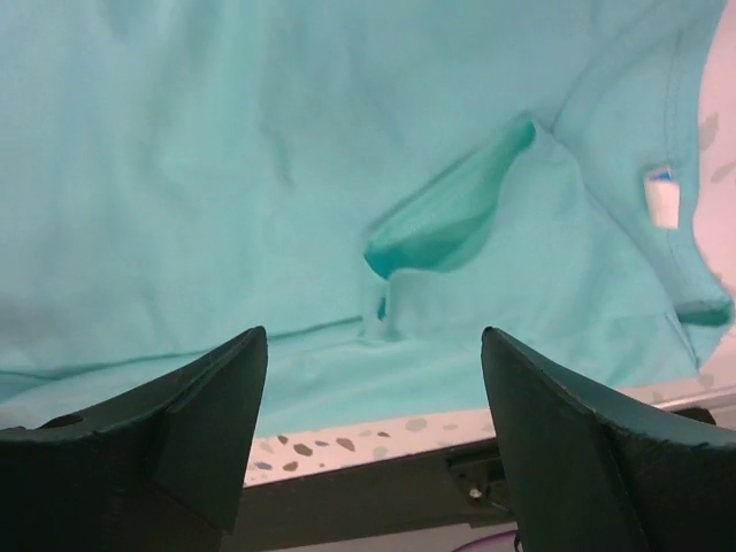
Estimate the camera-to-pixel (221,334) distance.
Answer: roughly 319 millimetres
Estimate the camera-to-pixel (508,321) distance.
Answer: roughly 294 millimetres
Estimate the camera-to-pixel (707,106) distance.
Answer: roughly 210 millimetres
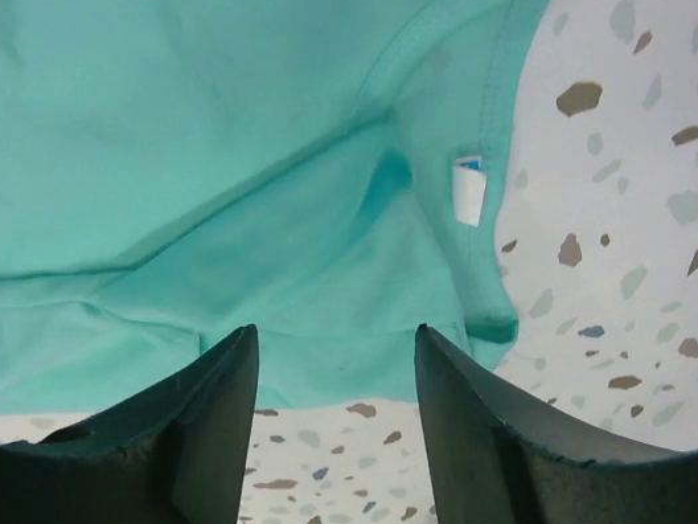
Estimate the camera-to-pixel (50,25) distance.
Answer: roughly 194 millimetres
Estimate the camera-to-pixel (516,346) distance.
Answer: roughly 305 millimetres
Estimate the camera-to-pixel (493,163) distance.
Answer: roughly 239 millimetres
